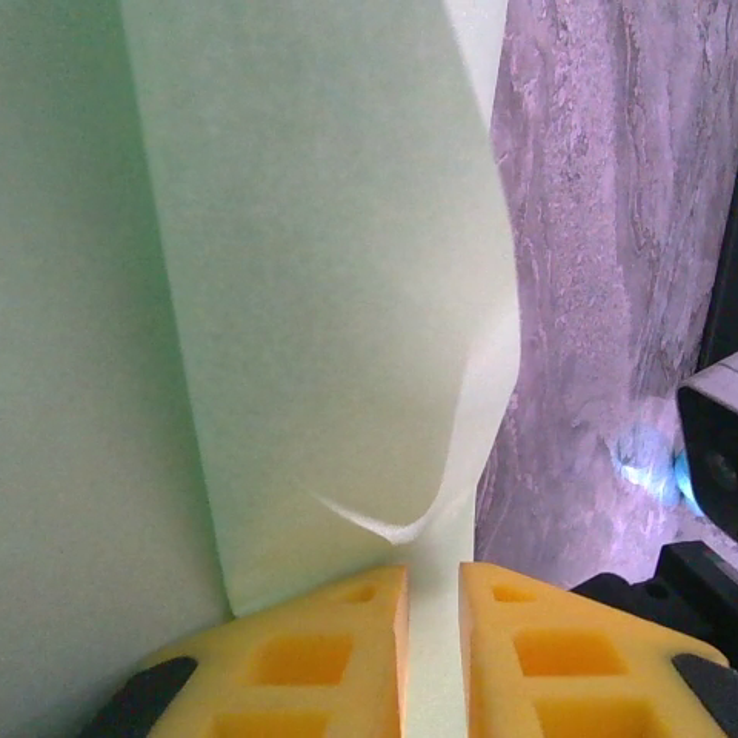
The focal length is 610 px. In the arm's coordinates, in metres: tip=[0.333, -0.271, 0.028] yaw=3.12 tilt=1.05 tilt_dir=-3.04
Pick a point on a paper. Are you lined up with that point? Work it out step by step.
Paper: at (337, 239)
Spot straight below the gripper: (361, 569)
Offset right in the picture ~ -0.009 m
Offset up in the picture ~ 0.055 m
Picture right, in the arm's axes = (cos(yaw), sin(yaw)) = (cos(3.12), sin(3.12)) = (-1.000, 0.022)
Picture up, in the arm's axes = (-sin(yaw), cos(yaw)) = (-0.022, -1.000)
Move = offset right * picture right + offset up * picture up = -0.009 * (-1.000, 0.022) + 0.055 * (-0.022, -1.000) = (0.008, -0.055) m
Target = tip + move = (0.333, -0.271) + (0.008, -0.055) = (0.341, -0.326) m
Distance to move = sqrt(0.008**2 + (-0.055)**2) = 0.056 m
Lined up (within 0.02 m)? 0.056 >= 0.02, so no
